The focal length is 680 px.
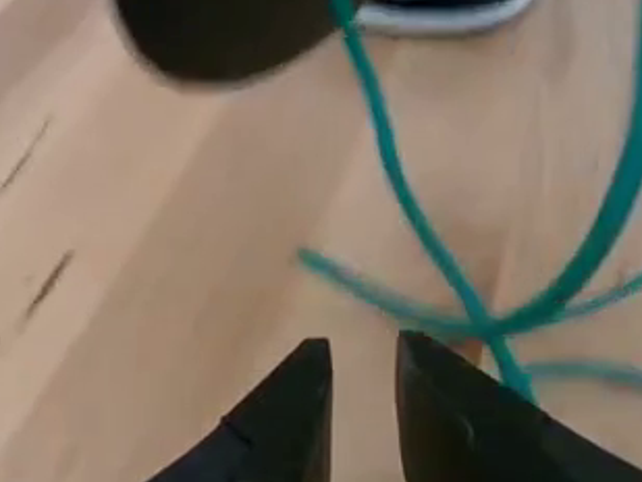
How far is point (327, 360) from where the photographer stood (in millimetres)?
94

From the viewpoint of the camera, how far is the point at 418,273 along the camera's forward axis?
166mm

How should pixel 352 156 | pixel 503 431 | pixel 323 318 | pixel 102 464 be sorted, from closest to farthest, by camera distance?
pixel 503 431 → pixel 102 464 → pixel 323 318 → pixel 352 156

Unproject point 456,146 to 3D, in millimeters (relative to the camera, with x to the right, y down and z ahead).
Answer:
(38, -27, 192)

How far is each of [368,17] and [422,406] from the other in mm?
162

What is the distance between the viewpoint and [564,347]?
0.15 metres

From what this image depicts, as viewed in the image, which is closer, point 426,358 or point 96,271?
point 426,358

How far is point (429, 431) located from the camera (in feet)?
0.28

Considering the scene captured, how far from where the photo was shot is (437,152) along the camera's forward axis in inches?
7.48

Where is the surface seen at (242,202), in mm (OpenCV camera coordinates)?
(-21, -10, 177)

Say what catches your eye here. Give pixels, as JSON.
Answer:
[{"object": "teal strand", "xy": [497, 354]}]

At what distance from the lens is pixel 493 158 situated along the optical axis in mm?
190

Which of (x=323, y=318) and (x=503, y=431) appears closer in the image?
(x=503, y=431)

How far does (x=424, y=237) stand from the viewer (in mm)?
172

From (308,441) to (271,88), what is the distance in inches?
5.94

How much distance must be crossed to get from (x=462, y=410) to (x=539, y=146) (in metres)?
0.13

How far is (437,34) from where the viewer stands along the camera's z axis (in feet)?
0.72

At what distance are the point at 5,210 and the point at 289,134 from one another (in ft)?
0.26
